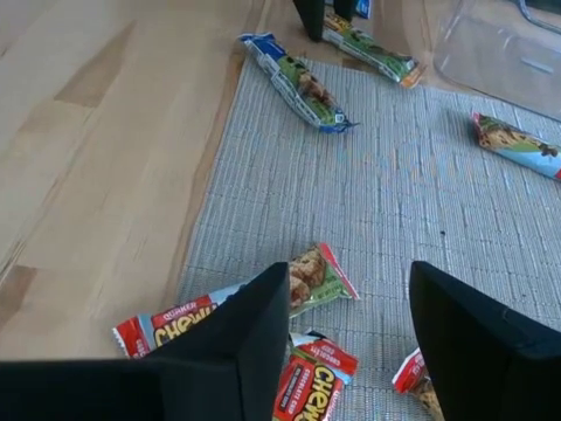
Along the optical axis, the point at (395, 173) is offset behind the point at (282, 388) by 10.8 cm.
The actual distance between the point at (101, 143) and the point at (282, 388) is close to 20.4 cm.
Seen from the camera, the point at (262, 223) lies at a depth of 25.7 cm.
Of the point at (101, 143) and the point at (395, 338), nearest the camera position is the point at (395, 338).
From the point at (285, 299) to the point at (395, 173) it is 22.9 cm.
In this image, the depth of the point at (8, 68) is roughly 30.1 cm.
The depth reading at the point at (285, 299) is 9.3 cm.
